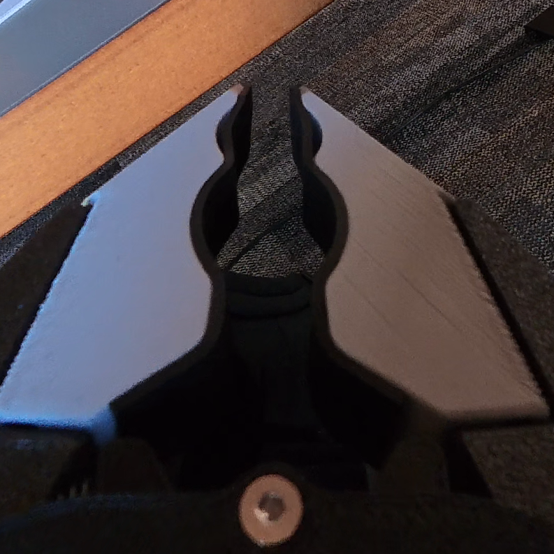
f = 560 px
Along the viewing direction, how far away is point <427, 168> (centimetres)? 105.9 centimeters
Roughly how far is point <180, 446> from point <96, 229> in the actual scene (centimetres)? 3.4 centimeters
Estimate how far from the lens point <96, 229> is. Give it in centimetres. 9.0 centimeters
